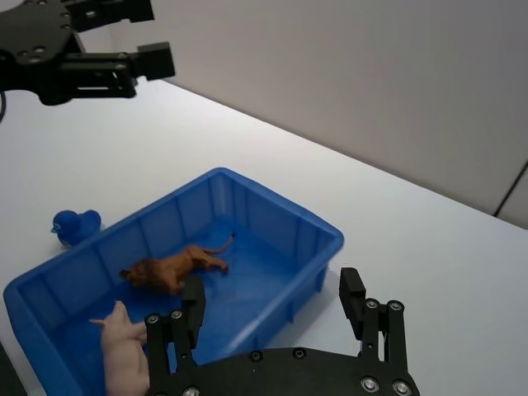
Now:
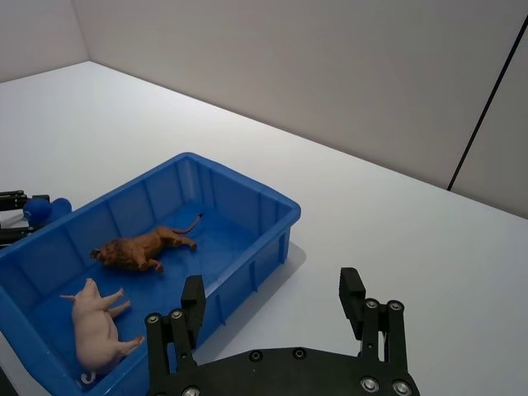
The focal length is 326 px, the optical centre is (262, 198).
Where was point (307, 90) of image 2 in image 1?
[344, 104]
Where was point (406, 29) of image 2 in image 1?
[459, 44]
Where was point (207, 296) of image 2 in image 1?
[248, 335]
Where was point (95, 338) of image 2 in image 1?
[125, 372]
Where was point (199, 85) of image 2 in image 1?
[228, 93]
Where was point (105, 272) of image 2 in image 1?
[134, 295]
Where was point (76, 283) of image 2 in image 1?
[104, 303]
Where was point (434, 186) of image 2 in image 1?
[478, 210]
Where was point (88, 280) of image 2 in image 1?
[117, 302]
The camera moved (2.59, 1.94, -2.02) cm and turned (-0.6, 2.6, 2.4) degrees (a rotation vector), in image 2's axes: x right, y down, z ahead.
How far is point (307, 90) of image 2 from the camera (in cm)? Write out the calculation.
In image 1: (344, 104)
Lens distortion: small
Corrected for the turn = (344, 104) rotated by (0.6, -2.6, -2.4) degrees = (325, 98)
Parallax in x = 325 - 307 = 18 px
Pixels from centre = 325 - 262 = 63 px
Depth = (focal length · move right - pixels from centre · move ahead) / parallax = (326 · 2.59 - 63 · (-2.02)) / 18 = (844.34 - (-127.26)) / 18 = 971.6 / 18 = 54.0 cm
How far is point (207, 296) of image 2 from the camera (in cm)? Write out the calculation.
In image 1: (248, 335)
Lens distortion: small
Corrected for the turn = (248, 335) rotated by (0.6, -2.6, -2.4) degrees = (239, 332)
Parallax in y = 332 - 296 = 36 px
Pixels from centre = 332 - 198 = 134 px
Depth = (focal length · move down - pixels from centre · move ahead) / parallax = (326 · 1.94 - 134 · (-2.02)) / 36 = (632.44 - (-270.68)) / 36 = 903.12 / 36 = 25.1 cm
